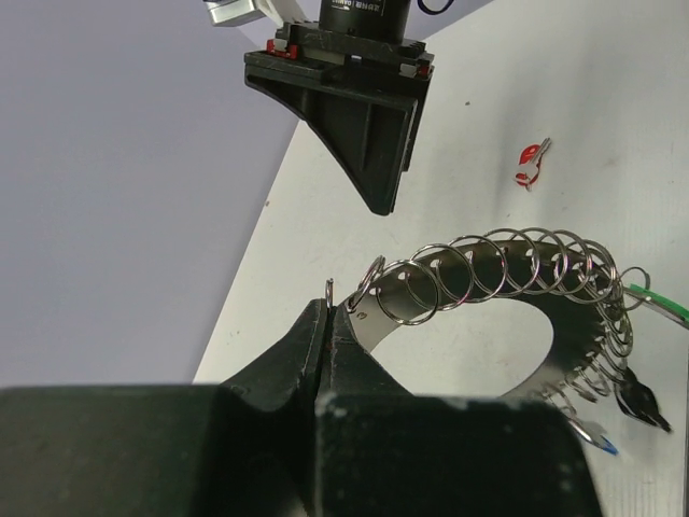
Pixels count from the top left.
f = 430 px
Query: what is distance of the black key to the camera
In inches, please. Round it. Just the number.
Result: 11
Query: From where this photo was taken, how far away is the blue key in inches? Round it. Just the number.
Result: 11
